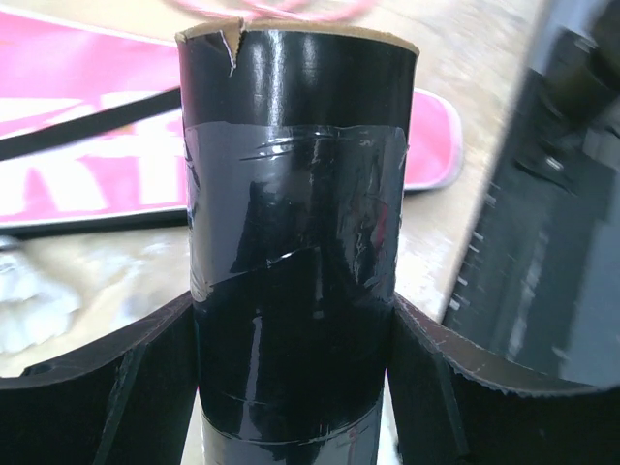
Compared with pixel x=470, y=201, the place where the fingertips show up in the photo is lower.
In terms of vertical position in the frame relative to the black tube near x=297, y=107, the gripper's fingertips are further down.
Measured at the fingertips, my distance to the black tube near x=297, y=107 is 9 cm.
